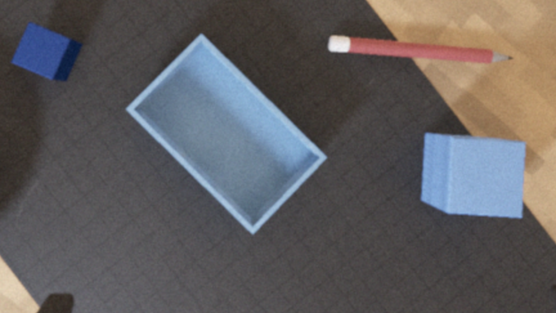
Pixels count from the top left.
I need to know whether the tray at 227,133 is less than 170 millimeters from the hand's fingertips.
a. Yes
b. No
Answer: b
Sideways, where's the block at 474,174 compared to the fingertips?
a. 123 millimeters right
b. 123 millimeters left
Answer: a
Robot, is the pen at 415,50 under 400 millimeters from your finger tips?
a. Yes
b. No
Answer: a
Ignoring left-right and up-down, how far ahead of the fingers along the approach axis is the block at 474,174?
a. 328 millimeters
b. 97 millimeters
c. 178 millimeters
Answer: c
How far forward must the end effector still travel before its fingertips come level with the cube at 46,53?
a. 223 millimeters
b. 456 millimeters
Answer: a
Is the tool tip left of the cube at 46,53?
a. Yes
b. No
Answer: b
